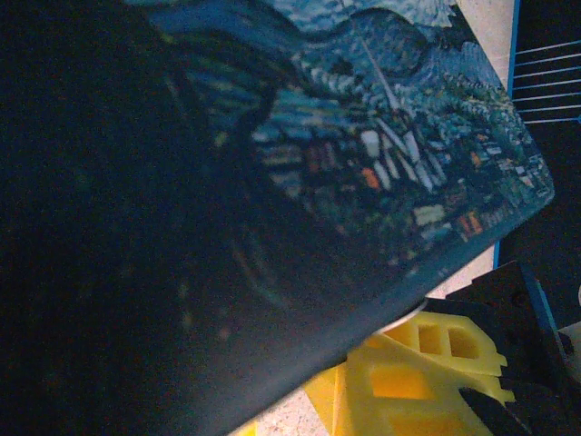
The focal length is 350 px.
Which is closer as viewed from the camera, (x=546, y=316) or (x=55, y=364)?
(x=55, y=364)

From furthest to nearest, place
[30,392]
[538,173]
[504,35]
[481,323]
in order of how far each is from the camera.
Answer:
[504,35], [481,323], [538,173], [30,392]

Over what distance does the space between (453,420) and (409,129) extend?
0.166ft

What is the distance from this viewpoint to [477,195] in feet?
0.24

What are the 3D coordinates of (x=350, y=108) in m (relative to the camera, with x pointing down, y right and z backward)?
(-0.019, 0.011, -0.063)

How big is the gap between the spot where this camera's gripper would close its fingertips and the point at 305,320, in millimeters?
48

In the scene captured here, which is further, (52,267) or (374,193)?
(374,193)

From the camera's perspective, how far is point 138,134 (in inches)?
1.77

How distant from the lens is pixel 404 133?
68 millimetres

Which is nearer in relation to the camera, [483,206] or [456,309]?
[483,206]

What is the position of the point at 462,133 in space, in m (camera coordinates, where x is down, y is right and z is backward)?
(-0.019, 0.038, -0.078)

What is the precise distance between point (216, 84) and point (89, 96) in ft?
0.06

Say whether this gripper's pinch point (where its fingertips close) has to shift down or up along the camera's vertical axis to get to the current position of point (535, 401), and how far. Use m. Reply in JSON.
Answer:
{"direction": "down", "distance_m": 0.027}

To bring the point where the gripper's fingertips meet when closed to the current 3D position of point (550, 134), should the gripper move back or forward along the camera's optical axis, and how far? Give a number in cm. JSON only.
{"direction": "forward", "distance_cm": 45.3}

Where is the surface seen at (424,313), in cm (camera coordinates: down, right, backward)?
(3.4, 4.8, -12.5)

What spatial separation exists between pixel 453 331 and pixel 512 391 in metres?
0.03

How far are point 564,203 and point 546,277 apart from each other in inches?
4.82

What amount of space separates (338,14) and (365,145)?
2.9 cm

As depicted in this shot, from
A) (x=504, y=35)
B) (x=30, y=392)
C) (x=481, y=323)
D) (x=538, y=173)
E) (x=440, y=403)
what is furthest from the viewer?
(x=504, y=35)

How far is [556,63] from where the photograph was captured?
1.754 feet

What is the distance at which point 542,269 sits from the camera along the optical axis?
56.8cm

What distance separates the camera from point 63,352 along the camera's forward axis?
3.7 cm

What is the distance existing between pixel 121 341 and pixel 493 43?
0.55m

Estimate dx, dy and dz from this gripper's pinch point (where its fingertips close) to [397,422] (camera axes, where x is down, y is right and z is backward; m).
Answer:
(0.000, 0.016, 0.035)

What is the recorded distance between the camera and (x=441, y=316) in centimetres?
12.5

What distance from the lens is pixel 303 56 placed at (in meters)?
0.06

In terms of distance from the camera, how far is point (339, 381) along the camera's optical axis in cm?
6.6
